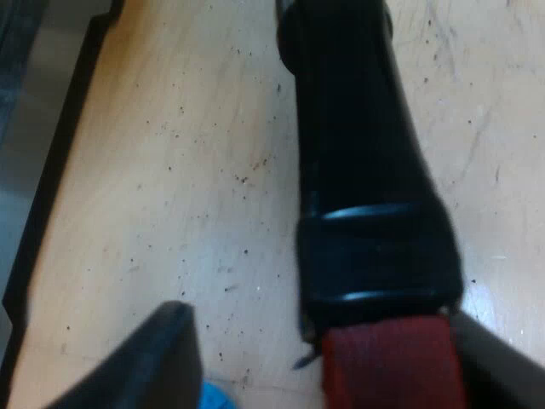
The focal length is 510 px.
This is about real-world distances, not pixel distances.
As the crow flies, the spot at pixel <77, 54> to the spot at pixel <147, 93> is 39 millimetres.
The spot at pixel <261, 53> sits 277 millimetres from the camera.
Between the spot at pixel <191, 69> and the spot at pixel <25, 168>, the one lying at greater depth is the spot at pixel <191, 69>.
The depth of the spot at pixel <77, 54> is 271 millimetres.
